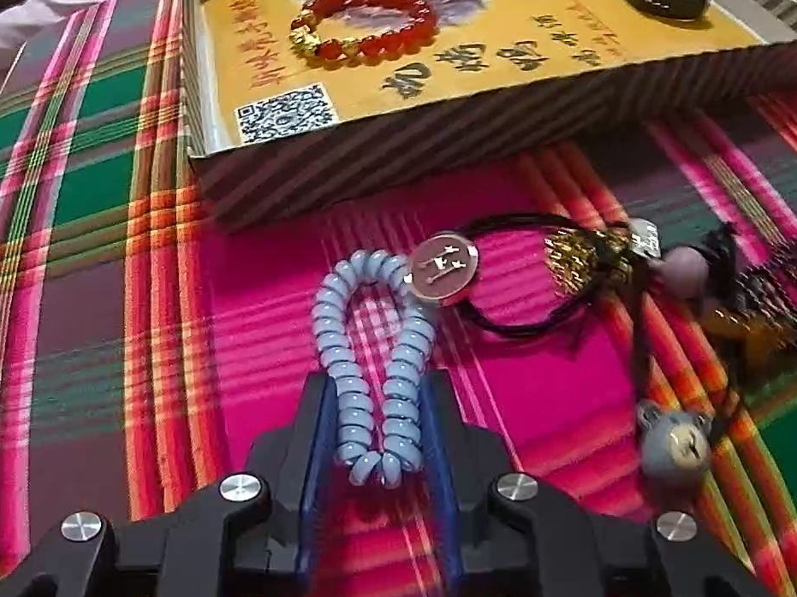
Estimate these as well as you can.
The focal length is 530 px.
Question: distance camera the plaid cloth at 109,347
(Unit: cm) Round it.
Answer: 15 cm.

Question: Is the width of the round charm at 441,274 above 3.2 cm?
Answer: Nope.

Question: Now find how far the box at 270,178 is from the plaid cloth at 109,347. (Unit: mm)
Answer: 75 mm.

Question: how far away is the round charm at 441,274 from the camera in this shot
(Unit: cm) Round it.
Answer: 14 cm.

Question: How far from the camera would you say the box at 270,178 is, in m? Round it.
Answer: 0.16 m.

